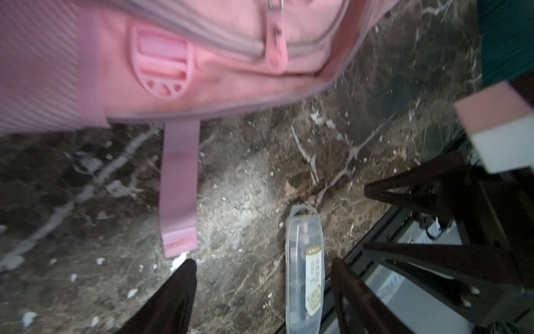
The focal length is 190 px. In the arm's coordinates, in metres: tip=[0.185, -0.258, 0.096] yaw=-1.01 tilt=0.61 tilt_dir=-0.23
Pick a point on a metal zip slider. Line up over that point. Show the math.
Metal zip slider: pixel (275, 41)
Going straight down, the gripper lands at: (218, 217)
Offset right in the image ~ 0.017 m
Offset up in the image ~ 0.115 m
Image right, in the arm's axes = (cos(yaw), sin(yaw)) = (cos(-1.01), sin(-1.01)) = (0.532, -0.847)
Image up, in the arm's axes = (-sin(yaw), cos(yaw)) = (0.847, 0.532)
Move = offset right * image right + offset up * image up = 0.017 * (0.532, -0.847) + 0.115 * (0.847, 0.532) = (0.106, 0.047) m
Target = tip + move = (0.185, -0.258) + (0.106, 0.047) = (0.291, -0.211) m
Distance to move = sqrt(0.106**2 + 0.047**2) = 0.116 m
Lined up before the move (within 0.02 m)? 0.116 >= 0.02, so no
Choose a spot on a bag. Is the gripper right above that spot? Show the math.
Bag: pixel (178, 63)
Going straight down, the gripper lands at: (218, 217)
Offset right in the image ~ -0.033 m
Offset up in the image ~ 0.106 m
Image right, in the arm's axes = (cos(yaw), sin(yaw)) = (cos(-1.01), sin(-1.01)) = (0.532, -0.847)
Image up, in the arm's axes = (-sin(yaw), cos(yaw)) = (0.847, 0.532)
Move = offset right * image right + offset up * image up = -0.033 * (0.532, -0.847) + 0.106 * (0.847, 0.532) = (0.072, 0.084) m
Target = tip + move = (0.185, -0.258) + (0.072, 0.084) = (0.257, -0.174) m
Distance to move = sqrt(0.072**2 + 0.084**2) = 0.111 m
Lined up (within 0.02 m)? 0.111 >= 0.02, so no
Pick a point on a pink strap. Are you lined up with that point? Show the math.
Pink strap: pixel (180, 137)
Going straight down, the gripper lands at: (218, 217)
Offset right in the image ~ -0.030 m
Offset up in the image ~ 0.066 m
Image right, in the arm's axes = (cos(yaw), sin(yaw)) = (cos(-1.01), sin(-1.01)) = (0.532, -0.847)
Image up, in the arm's axes = (-sin(yaw), cos(yaw)) = (0.847, 0.532)
Move = offset right * image right + offset up * image up = -0.030 * (0.532, -0.847) + 0.066 * (0.847, 0.532) = (0.040, 0.061) m
Target = tip + move = (0.185, -0.258) + (0.040, 0.061) = (0.225, -0.197) m
Distance to move = sqrt(0.040**2 + 0.061**2) = 0.073 m
Lined up (within 0.02 m)? 0.073 >= 0.02, so no
